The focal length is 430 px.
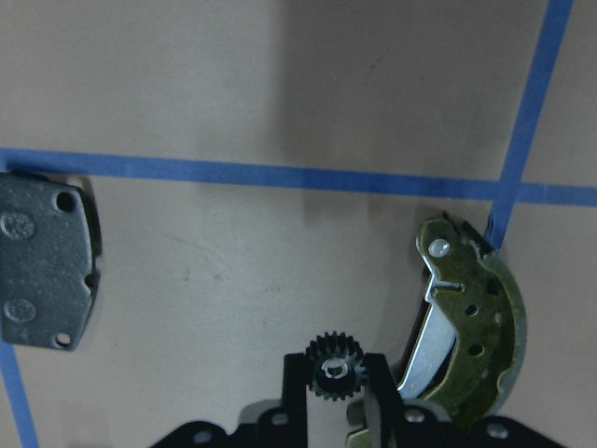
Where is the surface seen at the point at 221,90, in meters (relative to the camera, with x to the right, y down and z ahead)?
(-0.032, -0.055, 0.174)

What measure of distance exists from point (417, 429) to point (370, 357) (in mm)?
43

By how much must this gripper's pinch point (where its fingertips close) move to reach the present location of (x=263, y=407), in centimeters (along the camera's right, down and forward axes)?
(-2.3, -0.8, -4.3)

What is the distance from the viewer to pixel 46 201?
17.9cm

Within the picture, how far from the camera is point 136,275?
0.209m

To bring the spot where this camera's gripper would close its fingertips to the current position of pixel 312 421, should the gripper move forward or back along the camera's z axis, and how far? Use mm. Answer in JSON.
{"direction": "back", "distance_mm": 50}

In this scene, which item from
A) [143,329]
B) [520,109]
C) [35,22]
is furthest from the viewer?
[143,329]

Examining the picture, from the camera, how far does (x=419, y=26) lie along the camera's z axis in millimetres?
168

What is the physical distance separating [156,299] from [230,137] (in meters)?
0.091

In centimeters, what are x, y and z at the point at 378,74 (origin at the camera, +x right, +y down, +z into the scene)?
(3.1, -6.1, 17.5)

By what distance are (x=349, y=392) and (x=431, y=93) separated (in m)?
0.123

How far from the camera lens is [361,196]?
0.198 m

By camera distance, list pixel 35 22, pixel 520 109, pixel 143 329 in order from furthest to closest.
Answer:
pixel 143 329, pixel 520 109, pixel 35 22

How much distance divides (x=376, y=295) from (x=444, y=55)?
0.116m

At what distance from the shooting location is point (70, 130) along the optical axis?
0.177 meters

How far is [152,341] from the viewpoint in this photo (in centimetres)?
22.7

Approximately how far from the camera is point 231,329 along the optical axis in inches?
8.91

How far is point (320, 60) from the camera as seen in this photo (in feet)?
0.564

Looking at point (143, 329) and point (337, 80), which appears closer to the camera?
point (337, 80)

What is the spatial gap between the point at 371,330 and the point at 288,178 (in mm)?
97

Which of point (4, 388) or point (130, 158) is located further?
point (4, 388)

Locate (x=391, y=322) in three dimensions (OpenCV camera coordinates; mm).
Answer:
(48, 51, 230)

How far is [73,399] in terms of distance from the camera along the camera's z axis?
0.241m

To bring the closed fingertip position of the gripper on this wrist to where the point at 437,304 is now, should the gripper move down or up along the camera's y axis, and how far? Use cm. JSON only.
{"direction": "up", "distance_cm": 2.0}

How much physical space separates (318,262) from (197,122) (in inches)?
3.39

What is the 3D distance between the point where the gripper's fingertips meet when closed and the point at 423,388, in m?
0.097

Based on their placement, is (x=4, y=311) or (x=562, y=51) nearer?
(x=562, y=51)
